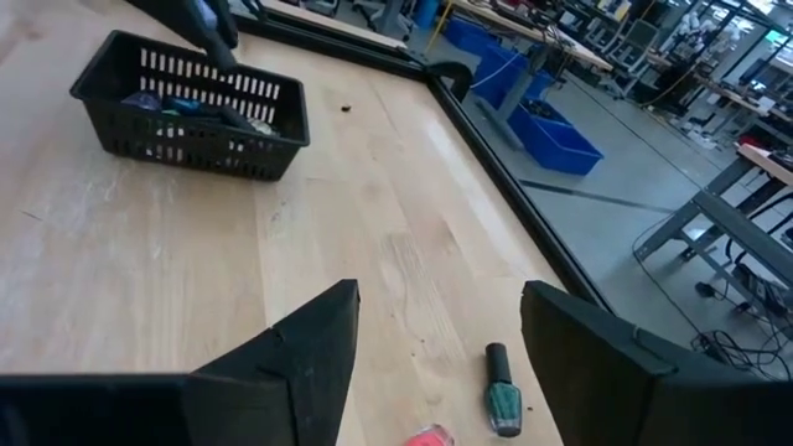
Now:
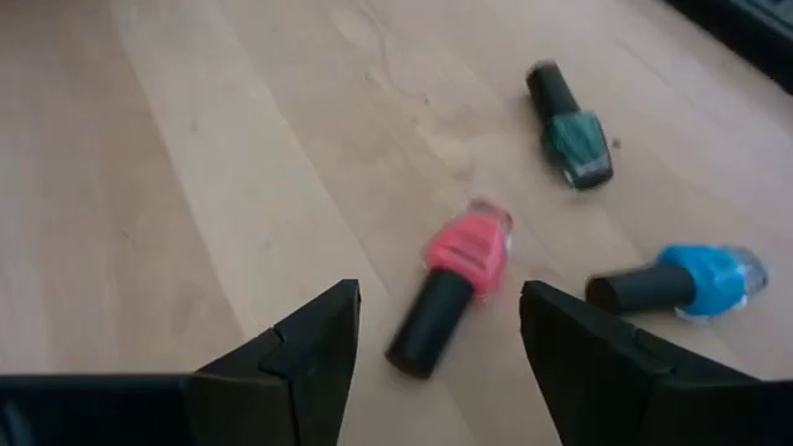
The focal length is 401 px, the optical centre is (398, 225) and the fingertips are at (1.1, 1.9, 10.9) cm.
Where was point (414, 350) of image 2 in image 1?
out of view
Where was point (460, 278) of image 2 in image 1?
out of view
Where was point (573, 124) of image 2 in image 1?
[505, 390]
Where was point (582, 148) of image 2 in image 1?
[507, 408]
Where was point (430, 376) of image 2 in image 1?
out of view
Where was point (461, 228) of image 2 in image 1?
[424, 440]
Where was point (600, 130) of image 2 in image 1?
[519, 400]
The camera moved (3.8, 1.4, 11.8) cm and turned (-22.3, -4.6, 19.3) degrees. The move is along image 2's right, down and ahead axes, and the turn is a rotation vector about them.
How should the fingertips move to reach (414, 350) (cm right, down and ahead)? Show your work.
Same point in image 1: out of view, so can't triangulate
Estimated depth: about 11.4 cm
Right of the camera = (x - centre x) * depth / focal length = (414 - 398) * 11.4 / 401 = 0.5 cm
Down from the camera = (y - centre y) * depth / focal length = (350 - 225) * 11.4 / 401 = 3.6 cm
Offset = (right, down, depth) - fingertips = (0.5, 3.6, 11.4) - (1.1, 1.9, 10.9) = (-0.6, 1.7, 0.5) cm
Between the fingers? maybe
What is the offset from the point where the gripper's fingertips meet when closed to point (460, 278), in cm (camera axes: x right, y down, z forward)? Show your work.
Same point in image 1: out of view, so can't triangulate
Estimated depth: about 12.7 cm
Right of the camera = (x - centre x) * depth / focal length = (460 - 398) * 12.7 / 401 = 2.0 cm
Down from the camera = (y - centre y) * depth / focal length = (278 - 225) * 12.7 / 401 = 1.7 cm
Offset = (right, down, depth) - fingertips = (2.0, 1.7, 12.7) - (1.1, 1.9, 10.9) = (0.9, -0.2, 1.8) cm
Between the fingers? no
